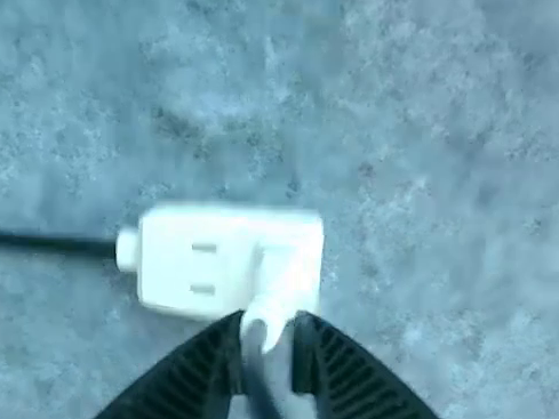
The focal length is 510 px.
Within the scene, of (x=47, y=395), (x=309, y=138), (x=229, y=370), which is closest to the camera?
(x=229, y=370)

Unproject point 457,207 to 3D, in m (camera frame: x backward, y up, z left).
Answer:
(-0.132, 0.001, -0.046)

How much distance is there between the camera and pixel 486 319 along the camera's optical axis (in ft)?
0.46

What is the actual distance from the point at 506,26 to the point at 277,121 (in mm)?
58

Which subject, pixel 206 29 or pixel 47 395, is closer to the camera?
pixel 206 29

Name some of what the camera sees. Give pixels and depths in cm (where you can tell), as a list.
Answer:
- white outlet socket (206,260): 12.8 cm
- grey carpet (468,133): 12.8 cm
- black cord (12,241)

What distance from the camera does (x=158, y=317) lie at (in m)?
0.14

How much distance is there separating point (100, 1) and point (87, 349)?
0.302ft

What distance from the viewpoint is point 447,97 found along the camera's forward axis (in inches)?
4.96

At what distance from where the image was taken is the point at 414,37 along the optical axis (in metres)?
0.12

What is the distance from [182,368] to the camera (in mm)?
103

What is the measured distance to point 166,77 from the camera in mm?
128

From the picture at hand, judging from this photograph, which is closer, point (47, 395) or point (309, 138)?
point (309, 138)

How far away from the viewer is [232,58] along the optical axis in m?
0.13

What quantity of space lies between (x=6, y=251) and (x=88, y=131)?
0.134ft

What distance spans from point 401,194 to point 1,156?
10.2 centimetres

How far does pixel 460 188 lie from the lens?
131mm

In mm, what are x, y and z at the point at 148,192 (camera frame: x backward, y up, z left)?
(-133, 4, 33)
